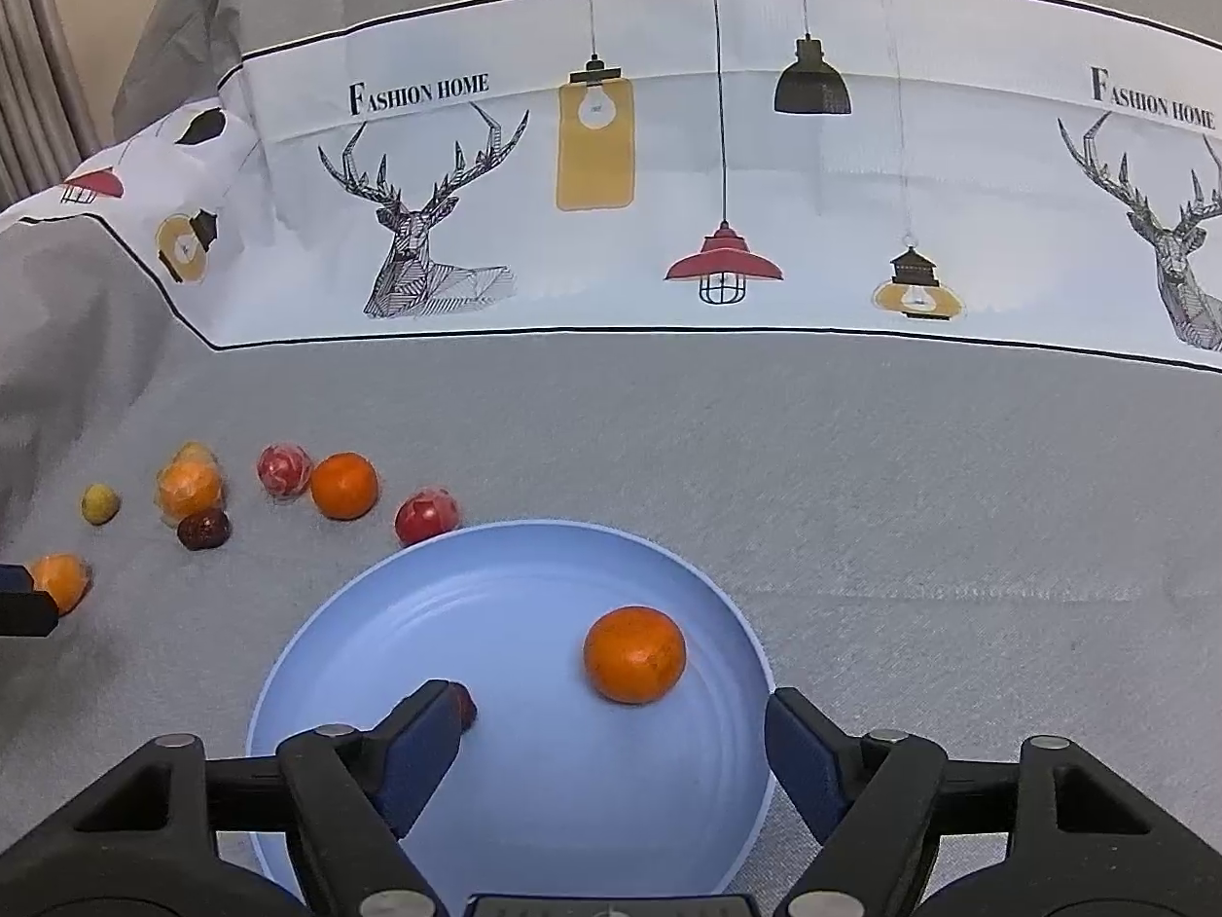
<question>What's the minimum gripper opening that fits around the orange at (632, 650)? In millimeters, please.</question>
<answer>38 mm</answer>
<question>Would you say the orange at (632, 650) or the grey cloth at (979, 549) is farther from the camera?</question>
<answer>the grey cloth</answer>
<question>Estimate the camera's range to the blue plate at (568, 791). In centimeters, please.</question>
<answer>25.2 cm</answer>
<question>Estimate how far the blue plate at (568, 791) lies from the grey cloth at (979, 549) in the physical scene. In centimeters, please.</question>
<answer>21.2 cm</answer>
